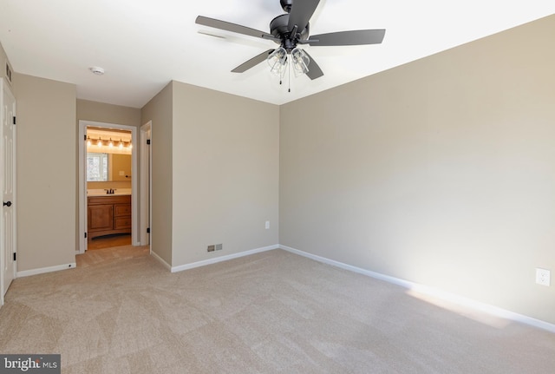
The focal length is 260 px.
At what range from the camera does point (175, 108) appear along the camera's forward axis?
3.40m

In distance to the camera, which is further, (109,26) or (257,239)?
(257,239)

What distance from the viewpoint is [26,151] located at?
3.22 metres

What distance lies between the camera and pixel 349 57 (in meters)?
2.75

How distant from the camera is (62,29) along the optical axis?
2.24m

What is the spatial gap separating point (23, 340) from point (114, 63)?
266 centimetres

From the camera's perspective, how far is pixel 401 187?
2990 millimetres

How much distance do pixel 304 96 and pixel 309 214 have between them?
1.84 metres

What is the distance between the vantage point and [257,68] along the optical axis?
304cm

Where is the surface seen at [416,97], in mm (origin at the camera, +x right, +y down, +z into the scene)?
(1523, -977, 2857)

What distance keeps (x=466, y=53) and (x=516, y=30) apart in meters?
0.36

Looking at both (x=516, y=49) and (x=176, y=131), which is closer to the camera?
(x=516, y=49)

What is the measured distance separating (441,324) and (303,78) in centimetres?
297

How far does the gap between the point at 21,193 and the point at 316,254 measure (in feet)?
12.8

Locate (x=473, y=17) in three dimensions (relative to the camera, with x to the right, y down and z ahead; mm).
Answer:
(1569, -1357, 2096)

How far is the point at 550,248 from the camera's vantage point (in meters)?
2.12

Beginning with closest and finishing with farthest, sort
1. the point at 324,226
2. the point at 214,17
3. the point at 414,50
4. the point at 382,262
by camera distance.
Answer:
the point at 214,17 → the point at 414,50 → the point at 382,262 → the point at 324,226

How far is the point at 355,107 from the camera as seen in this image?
3404 millimetres

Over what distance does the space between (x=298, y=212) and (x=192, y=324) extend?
2429 millimetres

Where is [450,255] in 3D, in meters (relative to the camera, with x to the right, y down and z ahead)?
(1.74, 0.69, 2.63)

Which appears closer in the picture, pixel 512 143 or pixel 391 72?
pixel 512 143

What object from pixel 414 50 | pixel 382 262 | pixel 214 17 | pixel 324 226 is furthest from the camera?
pixel 324 226

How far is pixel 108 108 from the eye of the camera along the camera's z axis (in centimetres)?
437
